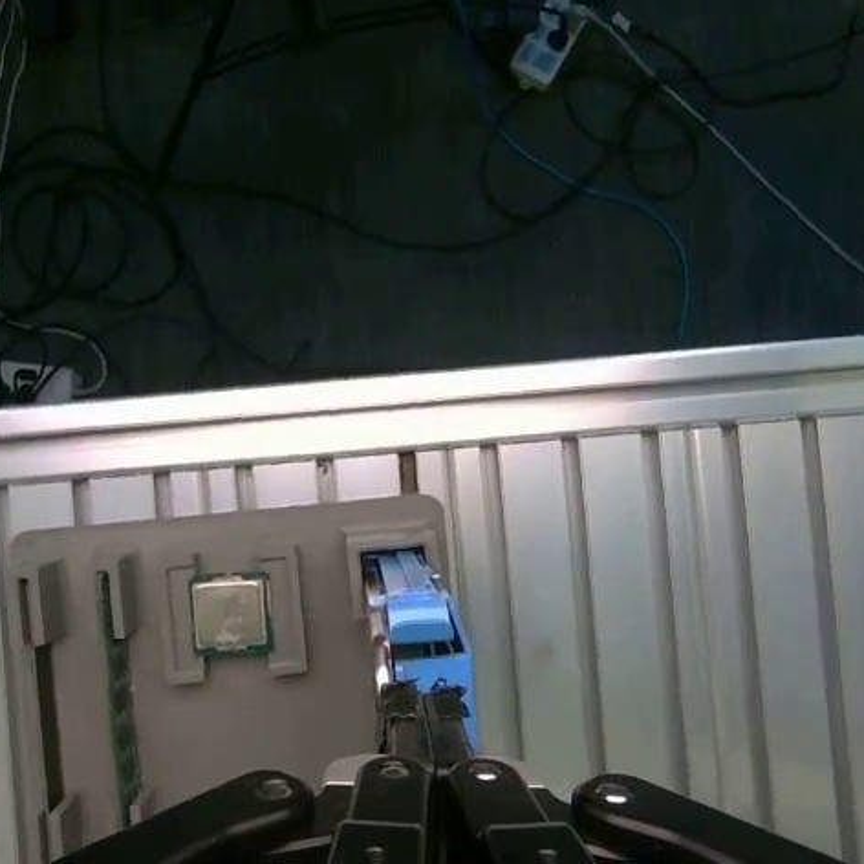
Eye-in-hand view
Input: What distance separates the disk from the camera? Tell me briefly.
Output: Somewhere near 20.0 cm.
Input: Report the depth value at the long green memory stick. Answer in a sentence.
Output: Its depth is about 31.9 cm.
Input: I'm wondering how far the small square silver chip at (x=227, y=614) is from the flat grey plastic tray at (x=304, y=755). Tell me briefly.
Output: Just about 7.8 cm.
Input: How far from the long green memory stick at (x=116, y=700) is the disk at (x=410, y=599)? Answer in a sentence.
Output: I get 18.4 cm.
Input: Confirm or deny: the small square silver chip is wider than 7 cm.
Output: Nope.
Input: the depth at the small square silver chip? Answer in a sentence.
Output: It's 32.8 cm away.
